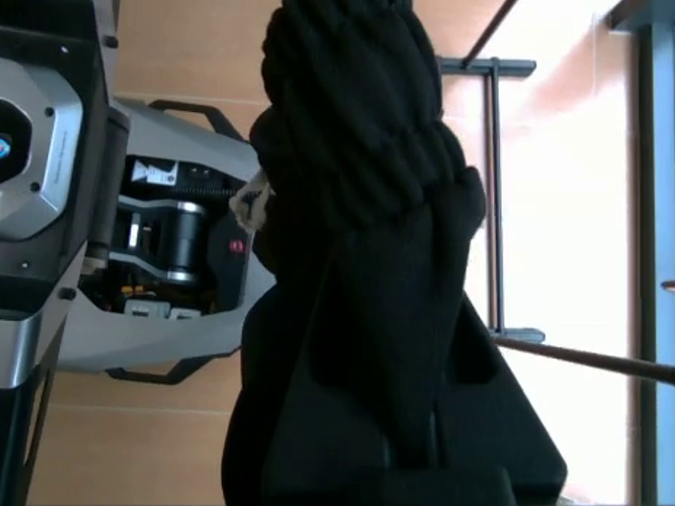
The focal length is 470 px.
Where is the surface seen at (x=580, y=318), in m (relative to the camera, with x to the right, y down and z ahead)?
(0.685, 0.184, 1.292)

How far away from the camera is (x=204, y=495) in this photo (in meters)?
1.214

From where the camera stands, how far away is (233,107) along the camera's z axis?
1.275 meters

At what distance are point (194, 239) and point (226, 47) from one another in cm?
59.1

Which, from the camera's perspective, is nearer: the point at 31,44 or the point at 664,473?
the point at 31,44

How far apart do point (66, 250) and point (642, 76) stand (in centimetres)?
157.1

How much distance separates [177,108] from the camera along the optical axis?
41.43 inches

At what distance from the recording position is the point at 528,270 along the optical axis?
1.300 meters

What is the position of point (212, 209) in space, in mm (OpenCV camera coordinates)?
(-276, -97, 1038)

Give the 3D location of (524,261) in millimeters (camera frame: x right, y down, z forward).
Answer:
(525, 24, 1302)

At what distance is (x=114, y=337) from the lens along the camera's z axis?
0.972 meters

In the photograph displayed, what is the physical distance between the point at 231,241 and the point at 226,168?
15.7cm

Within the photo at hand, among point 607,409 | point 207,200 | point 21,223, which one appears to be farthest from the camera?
point 607,409

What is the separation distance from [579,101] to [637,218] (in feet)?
1.249

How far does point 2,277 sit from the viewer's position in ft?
1.232

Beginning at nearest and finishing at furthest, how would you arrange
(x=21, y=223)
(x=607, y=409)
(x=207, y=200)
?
1. (x=21, y=223)
2. (x=207, y=200)
3. (x=607, y=409)

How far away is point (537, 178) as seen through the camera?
1.326 metres

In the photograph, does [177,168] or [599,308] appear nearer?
[177,168]

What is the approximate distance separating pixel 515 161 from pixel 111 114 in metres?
1.134

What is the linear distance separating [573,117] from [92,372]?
1422 mm

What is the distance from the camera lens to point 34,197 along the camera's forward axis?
0.369 m

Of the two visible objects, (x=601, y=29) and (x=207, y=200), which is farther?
(x=601, y=29)

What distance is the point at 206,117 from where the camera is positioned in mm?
1104
